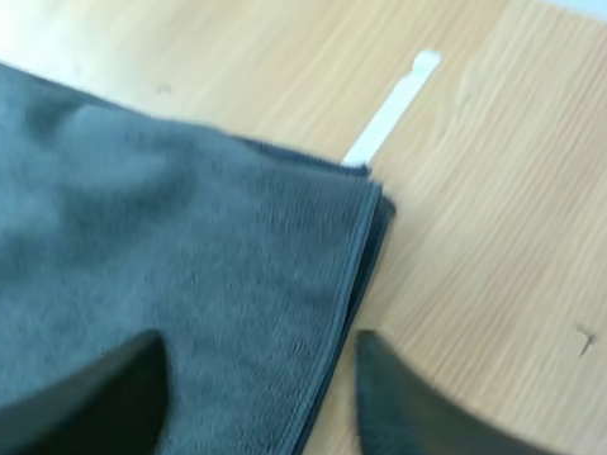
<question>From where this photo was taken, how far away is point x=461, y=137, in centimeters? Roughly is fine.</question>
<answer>About 23 centimeters</answer>
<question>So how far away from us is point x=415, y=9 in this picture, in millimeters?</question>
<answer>About 260 millimeters</answer>
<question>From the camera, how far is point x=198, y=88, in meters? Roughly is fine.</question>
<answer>About 0.28 meters</answer>
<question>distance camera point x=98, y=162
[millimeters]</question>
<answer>About 270 millimeters</answer>
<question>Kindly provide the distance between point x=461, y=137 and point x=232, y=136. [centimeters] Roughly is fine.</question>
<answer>About 12 centimeters</answer>
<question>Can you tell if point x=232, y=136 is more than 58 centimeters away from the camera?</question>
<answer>No</answer>
